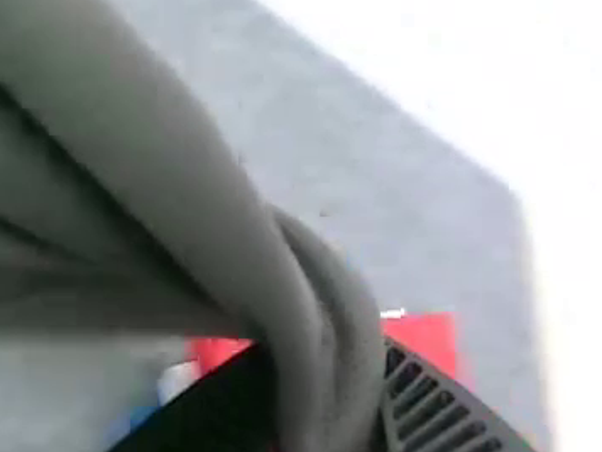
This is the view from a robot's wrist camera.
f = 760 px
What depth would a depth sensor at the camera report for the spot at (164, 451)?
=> 101 millimetres
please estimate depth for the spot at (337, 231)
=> 509 millimetres
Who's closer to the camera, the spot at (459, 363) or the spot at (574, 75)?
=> the spot at (459, 363)
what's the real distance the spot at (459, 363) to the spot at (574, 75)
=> 275 millimetres
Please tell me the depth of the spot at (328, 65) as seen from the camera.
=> 597 millimetres
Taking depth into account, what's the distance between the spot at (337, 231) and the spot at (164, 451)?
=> 410 millimetres
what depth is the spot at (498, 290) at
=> 608 millimetres
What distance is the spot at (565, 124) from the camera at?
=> 667 millimetres
